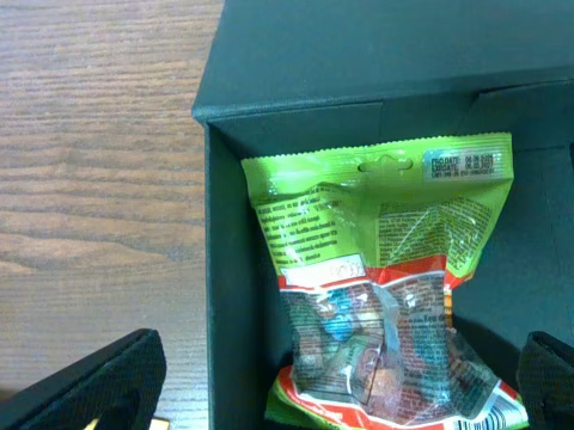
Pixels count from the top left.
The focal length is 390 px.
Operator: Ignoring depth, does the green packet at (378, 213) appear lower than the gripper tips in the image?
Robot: No.
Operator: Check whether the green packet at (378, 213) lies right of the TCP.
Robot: yes
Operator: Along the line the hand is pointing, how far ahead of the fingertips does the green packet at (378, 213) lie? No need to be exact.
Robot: Close to 0.10 metres.
